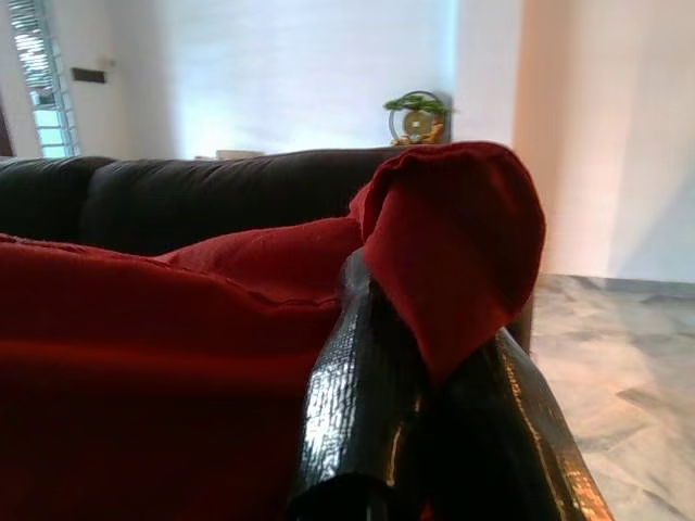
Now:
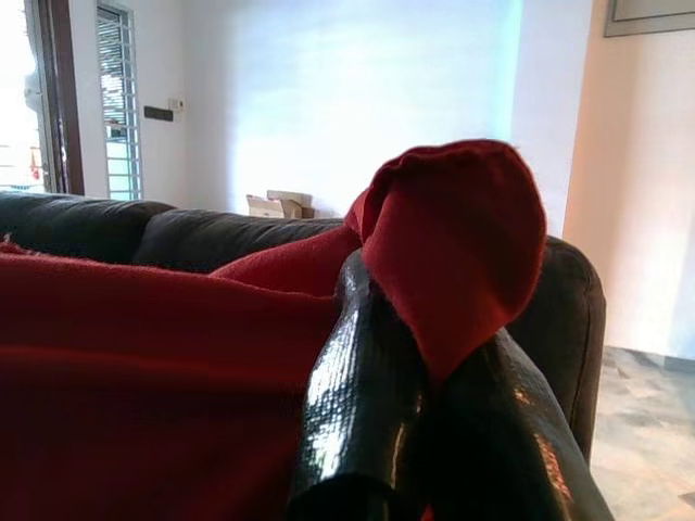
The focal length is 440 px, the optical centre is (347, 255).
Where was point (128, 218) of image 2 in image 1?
[70, 174]
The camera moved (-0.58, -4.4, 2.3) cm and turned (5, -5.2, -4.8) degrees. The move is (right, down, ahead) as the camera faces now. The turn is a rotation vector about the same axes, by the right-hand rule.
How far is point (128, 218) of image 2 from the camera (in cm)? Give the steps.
Match in image 1: (70, 174)
Lens distortion: small
Corrected for the turn = (70, 174) rotated by (-5, 5.2, 4.8) degrees = (132, 196)
Parallax in y = 196 - 218 = -22 px
Pixels from centre = 196 - 255 = -59 px
Depth = (focal length * move down - pixels from centre * move ahead) / parallax = (440 * (-4.4) - (-59) * 2.3) / (-22) = (-1936 - (-135.7)) / (-22) = -1800.3 / (-22) = 81.8 cm
